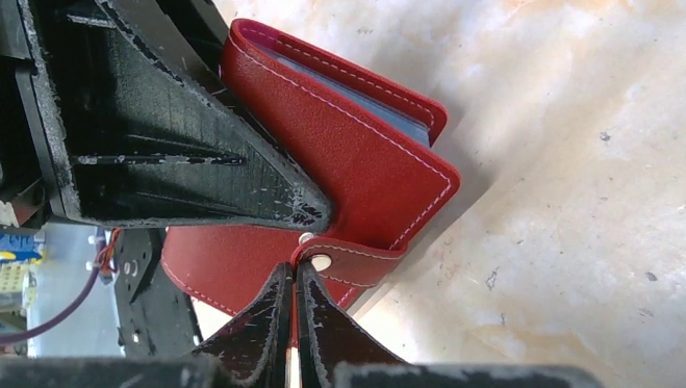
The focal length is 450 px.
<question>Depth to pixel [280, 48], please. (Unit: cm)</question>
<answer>13.5 centimetres</answer>
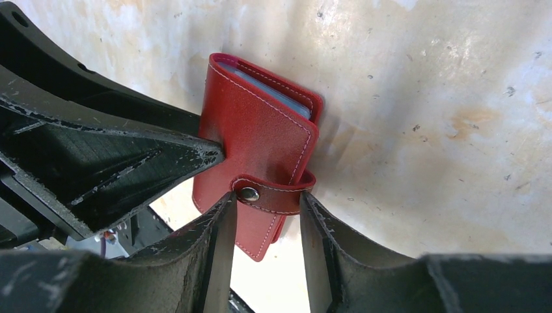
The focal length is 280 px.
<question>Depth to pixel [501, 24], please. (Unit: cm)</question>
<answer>8.9 centimetres</answer>
